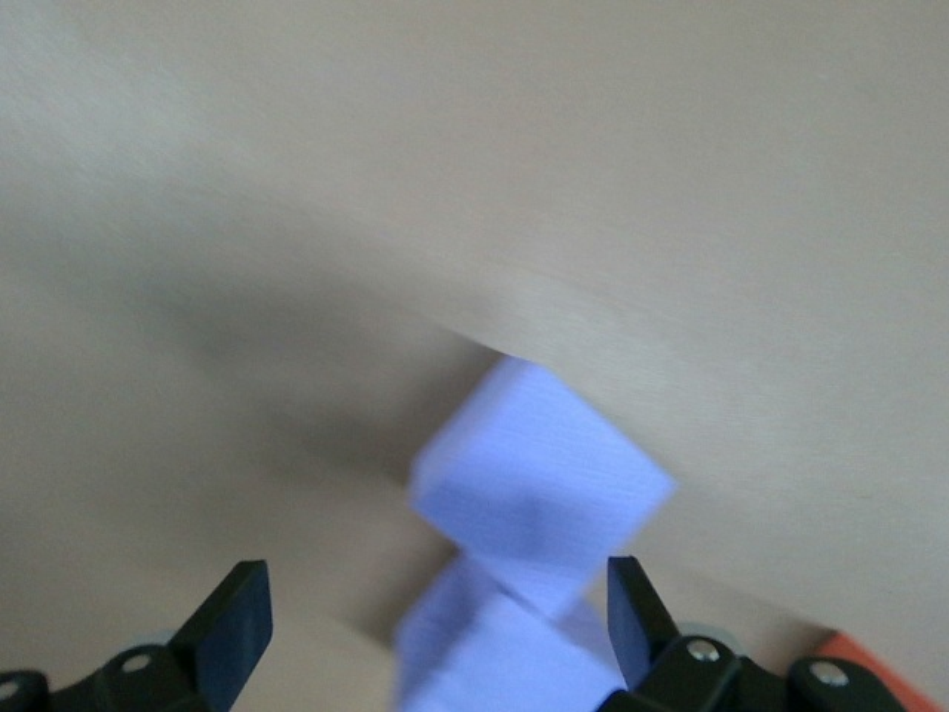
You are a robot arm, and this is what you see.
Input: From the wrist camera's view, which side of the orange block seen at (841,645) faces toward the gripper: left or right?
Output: left
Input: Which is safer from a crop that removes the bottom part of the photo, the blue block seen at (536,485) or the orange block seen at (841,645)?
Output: the blue block
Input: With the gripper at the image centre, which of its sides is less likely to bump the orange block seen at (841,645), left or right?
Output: left
